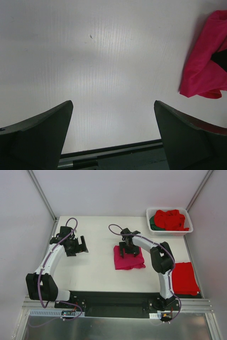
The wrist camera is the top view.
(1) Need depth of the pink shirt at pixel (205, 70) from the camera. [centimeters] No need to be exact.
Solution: About 32 cm
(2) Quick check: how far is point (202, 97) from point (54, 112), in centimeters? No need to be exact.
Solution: About 42 cm
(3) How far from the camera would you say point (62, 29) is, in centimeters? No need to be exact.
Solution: About 22 cm
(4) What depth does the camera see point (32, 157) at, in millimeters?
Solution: About 80 mm
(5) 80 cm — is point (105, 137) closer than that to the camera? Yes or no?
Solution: Yes
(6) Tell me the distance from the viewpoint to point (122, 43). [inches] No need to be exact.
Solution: About 10 in
